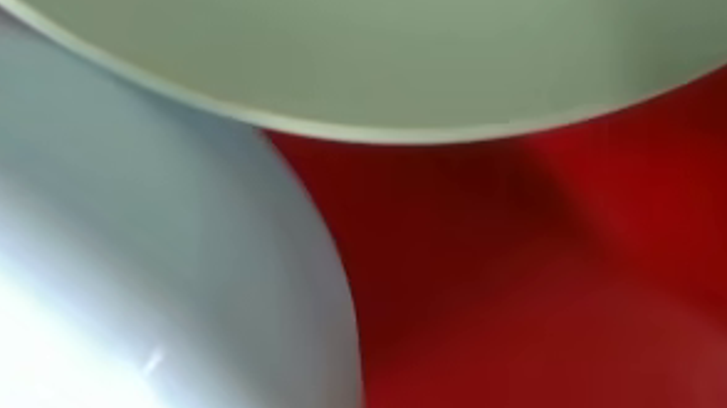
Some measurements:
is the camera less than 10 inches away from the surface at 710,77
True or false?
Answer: true
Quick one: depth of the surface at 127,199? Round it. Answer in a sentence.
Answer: The surface at 127,199 is at a depth of 13 centimetres.
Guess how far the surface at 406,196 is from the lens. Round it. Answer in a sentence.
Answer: Measured from the camera, the surface at 406,196 is 13 centimetres away.
